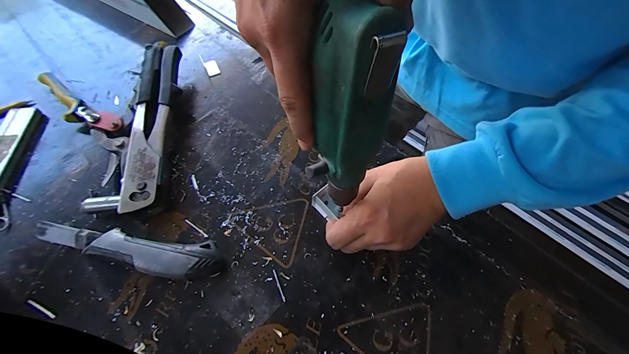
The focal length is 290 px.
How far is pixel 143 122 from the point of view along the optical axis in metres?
0.362

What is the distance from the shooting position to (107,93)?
1.420 feet

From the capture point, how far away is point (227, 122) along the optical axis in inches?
16.01

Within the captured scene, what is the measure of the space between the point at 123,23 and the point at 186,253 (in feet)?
1.485

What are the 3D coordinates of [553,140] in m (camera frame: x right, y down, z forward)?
(0.181, -0.028, 0.218)

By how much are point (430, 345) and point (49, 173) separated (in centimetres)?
47.3

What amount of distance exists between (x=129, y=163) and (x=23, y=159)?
6.25 inches

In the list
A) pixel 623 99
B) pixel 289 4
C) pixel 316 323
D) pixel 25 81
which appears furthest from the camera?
pixel 25 81

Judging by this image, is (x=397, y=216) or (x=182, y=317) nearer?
(x=397, y=216)

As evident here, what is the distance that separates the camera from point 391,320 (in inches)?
11.21

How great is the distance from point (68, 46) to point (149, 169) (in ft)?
1.113

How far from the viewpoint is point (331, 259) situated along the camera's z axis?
31.4cm

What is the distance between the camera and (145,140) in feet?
1.155

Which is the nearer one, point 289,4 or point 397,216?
point 289,4

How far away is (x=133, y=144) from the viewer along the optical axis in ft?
1.138

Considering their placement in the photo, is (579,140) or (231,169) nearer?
(579,140)

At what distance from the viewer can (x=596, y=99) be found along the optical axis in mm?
212

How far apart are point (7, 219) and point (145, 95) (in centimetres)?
20.4

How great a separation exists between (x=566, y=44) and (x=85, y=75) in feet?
1.929

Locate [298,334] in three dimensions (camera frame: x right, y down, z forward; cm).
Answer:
(-1.5, 14.8, 27.9)

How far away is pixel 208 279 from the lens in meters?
0.304

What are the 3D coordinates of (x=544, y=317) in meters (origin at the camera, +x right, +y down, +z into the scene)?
(0.226, 0.138, 0.284)

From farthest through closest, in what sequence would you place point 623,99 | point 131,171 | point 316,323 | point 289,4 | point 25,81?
point 25,81 → point 131,171 → point 316,323 → point 623,99 → point 289,4
